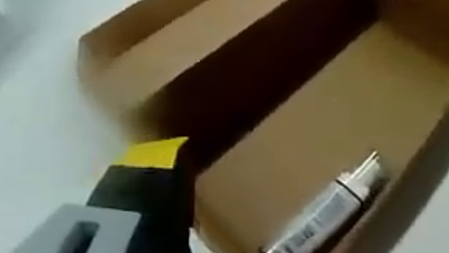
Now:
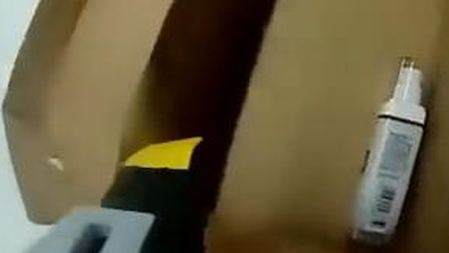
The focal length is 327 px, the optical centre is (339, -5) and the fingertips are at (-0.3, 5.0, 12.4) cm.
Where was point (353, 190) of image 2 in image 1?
[287, 219]
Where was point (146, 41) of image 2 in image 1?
[184, 64]
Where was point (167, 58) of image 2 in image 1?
[196, 87]
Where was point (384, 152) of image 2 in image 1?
[326, 205]
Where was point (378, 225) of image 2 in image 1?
[287, 251]
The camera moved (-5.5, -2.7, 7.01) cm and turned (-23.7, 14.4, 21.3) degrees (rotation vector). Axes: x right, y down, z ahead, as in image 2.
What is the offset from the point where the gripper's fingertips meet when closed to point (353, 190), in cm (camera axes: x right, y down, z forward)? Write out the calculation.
In image 1: (287, 219)
Lens distortion: too large to triangulate
Depth by eye ≈ 18.3 cm
Right of the camera ≈ 0.9 cm
Down from the camera ≈ 12.4 cm
Offset = (right, down, depth) - fingertips = (0.9, 12.4, 18.3) - (-0.3, 5.0, 12.4) = (1.2, 7.4, 5.9) cm
If I closed now, would that point be between the fingertips? no
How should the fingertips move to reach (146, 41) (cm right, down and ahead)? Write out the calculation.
In image 1: (184, 64)
Lens distortion: too large to triangulate
Depth by eye ≈ 13.6 cm
Right of the camera ≈ -9.2 cm
Down from the camera ≈ 2.2 cm
Offset = (right, down, depth) - fingertips = (-9.2, 2.2, 13.6) - (-0.3, 5.0, 12.4) = (-8.9, -2.8, 1.2) cm
If I closed now, would that point be between the fingertips? no
